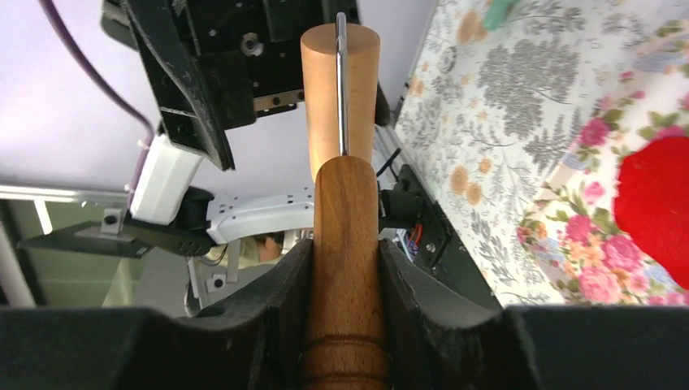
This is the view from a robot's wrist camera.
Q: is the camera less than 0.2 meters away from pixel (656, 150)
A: no
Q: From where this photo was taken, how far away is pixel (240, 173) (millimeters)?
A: Pixel (240, 173) sits about 839 millimeters away.
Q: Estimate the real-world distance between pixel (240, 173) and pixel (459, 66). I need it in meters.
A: I get 0.549 meters.
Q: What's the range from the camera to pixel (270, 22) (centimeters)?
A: Roughly 23.2 centimeters.
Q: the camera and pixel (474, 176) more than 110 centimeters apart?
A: no
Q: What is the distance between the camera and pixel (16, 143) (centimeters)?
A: About 70.6 centimeters.
